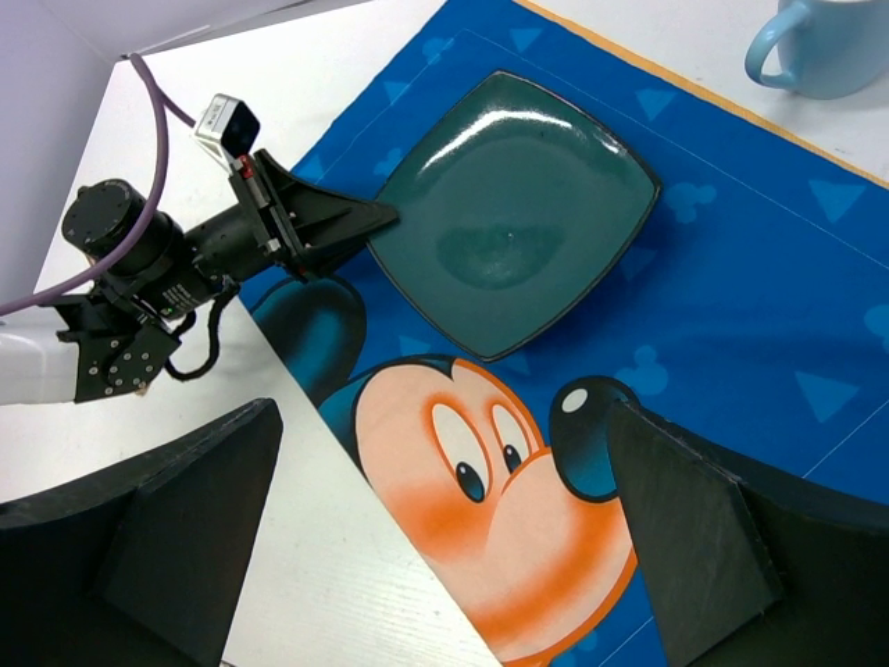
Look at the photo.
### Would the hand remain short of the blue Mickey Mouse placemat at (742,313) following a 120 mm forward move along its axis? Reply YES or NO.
YES

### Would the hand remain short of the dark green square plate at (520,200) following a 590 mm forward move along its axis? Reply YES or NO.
NO

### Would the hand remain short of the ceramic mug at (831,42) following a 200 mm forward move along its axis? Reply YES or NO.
YES

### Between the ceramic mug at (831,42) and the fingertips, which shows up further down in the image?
In the image, the fingertips appear further down.

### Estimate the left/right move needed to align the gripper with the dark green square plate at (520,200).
It comes to 0.058 m to the right.

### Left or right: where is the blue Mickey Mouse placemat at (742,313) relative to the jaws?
Right, I think.

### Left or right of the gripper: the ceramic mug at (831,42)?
I'd say right.

